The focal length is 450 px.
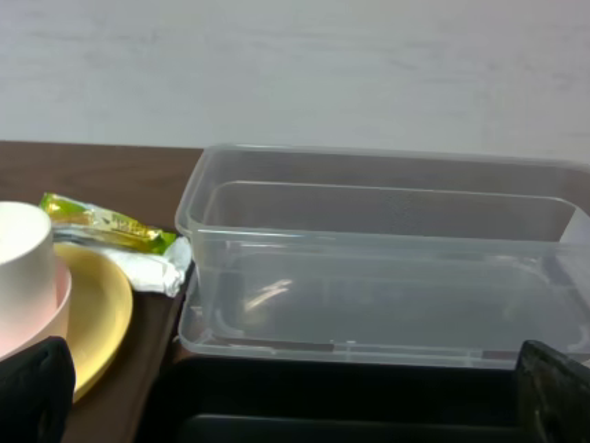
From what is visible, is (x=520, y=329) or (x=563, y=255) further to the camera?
(x=520, y=329)

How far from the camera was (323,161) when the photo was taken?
363 mm

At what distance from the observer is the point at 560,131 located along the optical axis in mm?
600

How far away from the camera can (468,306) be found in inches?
11.76

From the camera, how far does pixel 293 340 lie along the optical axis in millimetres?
306

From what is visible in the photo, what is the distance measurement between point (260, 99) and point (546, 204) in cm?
35.5

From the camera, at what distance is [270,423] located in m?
0.270

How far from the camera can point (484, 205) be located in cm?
37.9

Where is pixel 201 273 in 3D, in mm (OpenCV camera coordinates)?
(-60, 33, 286)

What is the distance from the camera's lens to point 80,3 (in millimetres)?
516

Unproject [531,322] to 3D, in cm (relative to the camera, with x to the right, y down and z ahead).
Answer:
(16.3, 7.0, 31.0)

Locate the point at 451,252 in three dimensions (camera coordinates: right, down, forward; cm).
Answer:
(9.5, 1.9, 27.3)

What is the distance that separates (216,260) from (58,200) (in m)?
0.209

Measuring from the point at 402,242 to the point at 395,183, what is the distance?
0.112 m

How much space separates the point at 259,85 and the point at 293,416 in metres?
0.414

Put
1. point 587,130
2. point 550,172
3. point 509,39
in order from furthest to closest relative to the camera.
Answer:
point 587,130
point 509,39
point 550,172

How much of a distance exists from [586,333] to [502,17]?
0.385 metres

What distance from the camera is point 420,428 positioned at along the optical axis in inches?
10.71

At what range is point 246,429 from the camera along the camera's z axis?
265 mm

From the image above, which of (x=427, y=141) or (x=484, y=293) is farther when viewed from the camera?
(x=427, y=141)

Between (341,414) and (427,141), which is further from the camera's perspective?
(427,141)

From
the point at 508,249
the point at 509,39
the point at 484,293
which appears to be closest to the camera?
the point at 508,249
